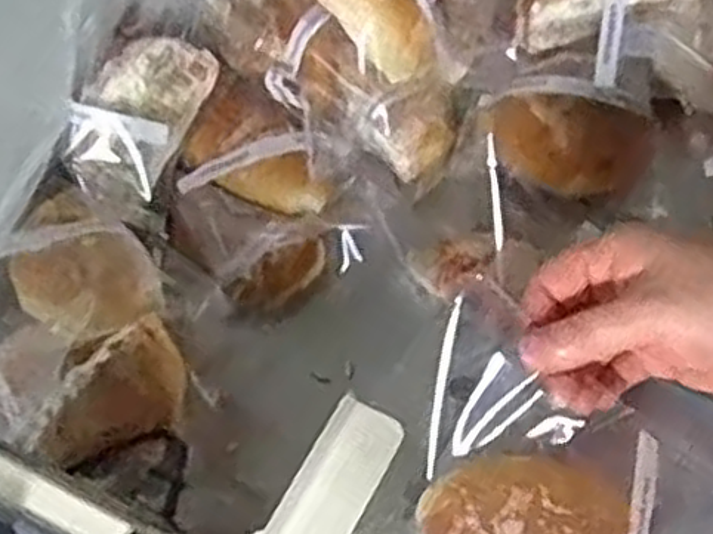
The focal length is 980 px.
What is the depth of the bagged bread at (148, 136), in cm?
59.5
